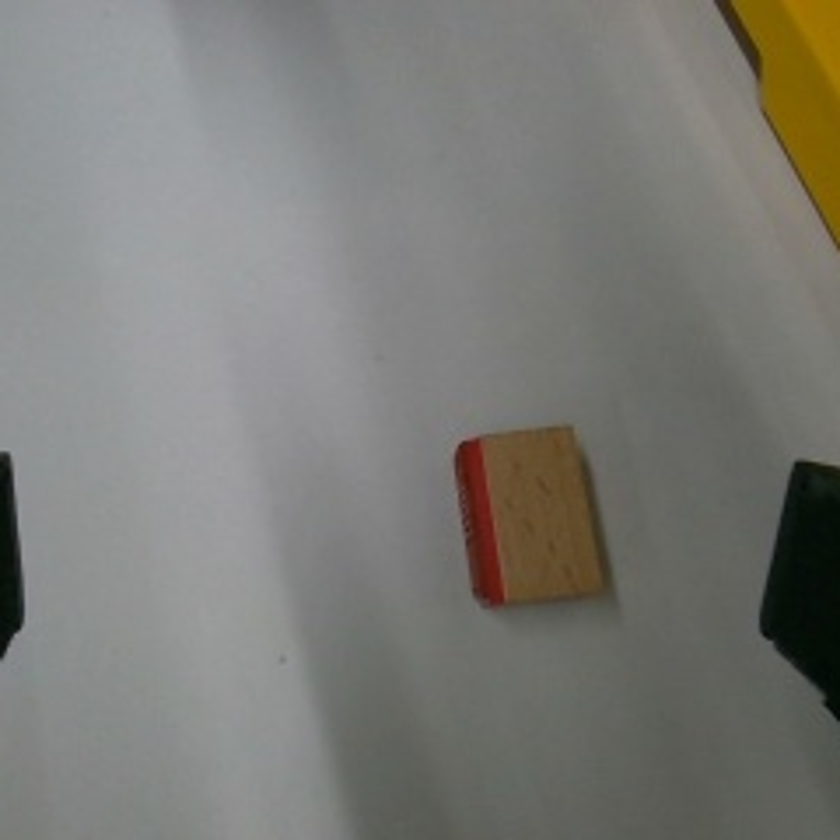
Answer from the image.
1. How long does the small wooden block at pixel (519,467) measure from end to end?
35 millimeters.
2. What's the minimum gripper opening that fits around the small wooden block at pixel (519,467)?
25 millimeters.
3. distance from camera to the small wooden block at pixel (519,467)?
161 millimeters.
